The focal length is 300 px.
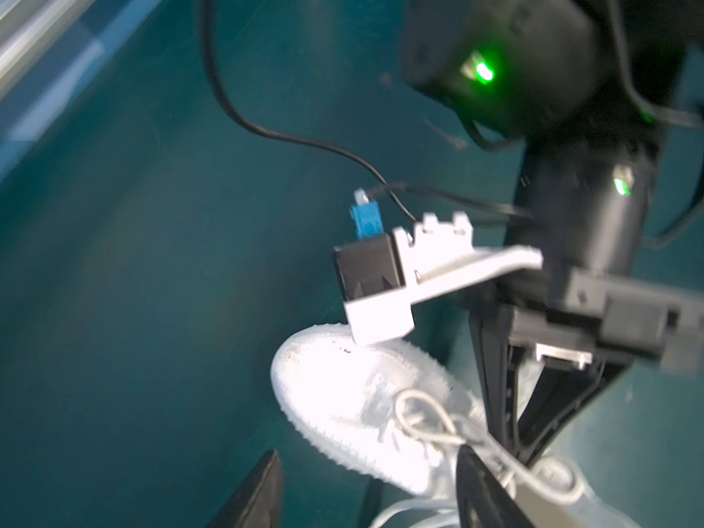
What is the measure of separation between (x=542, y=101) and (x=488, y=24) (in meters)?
0.03

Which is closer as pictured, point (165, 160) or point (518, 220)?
point (518, 220)

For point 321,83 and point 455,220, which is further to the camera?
point 321,83

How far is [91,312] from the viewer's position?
0.836 feet

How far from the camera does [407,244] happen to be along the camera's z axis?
0.465ft

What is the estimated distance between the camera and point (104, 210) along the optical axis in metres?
0.29

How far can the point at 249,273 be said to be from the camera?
10.38 inches

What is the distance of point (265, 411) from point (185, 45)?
37.0 centimetres

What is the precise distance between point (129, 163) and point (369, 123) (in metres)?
0.24

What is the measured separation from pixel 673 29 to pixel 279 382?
238 millimetres

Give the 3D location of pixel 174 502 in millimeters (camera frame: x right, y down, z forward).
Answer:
(-127, 160, 208)

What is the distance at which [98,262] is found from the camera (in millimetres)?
269

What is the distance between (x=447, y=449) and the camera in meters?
0.17

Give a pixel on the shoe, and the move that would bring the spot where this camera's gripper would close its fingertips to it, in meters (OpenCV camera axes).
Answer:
(342, 401), offset (-0.010, 0.032, 0.109)

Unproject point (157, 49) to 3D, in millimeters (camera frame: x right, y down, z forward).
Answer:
(-210, -216, 350)

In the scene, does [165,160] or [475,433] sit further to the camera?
[165,160]

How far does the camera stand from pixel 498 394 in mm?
142

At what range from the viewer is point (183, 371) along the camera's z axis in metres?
0.24
